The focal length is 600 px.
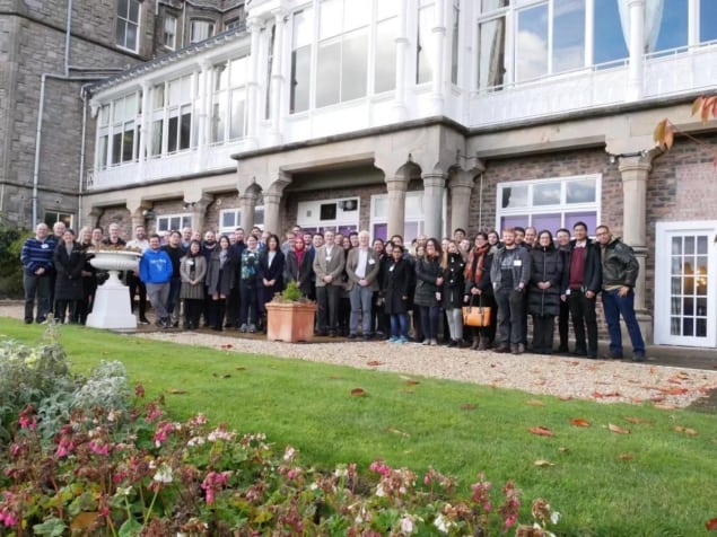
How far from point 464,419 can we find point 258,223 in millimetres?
15735

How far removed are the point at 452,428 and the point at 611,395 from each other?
2.50 meters

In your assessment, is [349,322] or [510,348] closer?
[510,348]

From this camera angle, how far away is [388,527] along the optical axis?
2447 millimetres

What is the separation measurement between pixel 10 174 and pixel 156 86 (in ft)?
20.9

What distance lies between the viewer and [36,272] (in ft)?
35.8

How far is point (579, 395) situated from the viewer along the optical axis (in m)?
5.66

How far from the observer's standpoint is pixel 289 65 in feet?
52.1

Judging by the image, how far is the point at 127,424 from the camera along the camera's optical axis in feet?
12.5

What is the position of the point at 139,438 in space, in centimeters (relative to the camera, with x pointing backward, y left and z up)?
(-372, 135, -105)

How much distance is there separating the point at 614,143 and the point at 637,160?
555mm

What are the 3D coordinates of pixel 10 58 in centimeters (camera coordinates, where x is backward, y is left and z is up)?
(-2234, 1292, 782)

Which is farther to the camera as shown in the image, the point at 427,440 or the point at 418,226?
the point at 418,226

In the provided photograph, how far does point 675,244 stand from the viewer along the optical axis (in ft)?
36.7

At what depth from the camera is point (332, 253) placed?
10984 millimetres

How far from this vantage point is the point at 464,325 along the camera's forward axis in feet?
34.7

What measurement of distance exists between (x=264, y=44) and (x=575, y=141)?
9188 millimetres

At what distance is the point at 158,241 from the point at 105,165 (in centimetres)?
1426

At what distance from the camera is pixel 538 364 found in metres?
7.86

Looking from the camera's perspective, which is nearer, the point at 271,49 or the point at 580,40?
the point at 580,40

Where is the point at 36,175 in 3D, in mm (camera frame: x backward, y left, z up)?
(-23109, 12364, 3579)

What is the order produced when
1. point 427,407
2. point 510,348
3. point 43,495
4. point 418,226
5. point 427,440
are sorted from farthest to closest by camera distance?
point 418,226 → point 510,348 → point 427,407 → point 427,440 → point 43,495

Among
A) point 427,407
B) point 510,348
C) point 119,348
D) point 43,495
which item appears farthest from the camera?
point 510,348
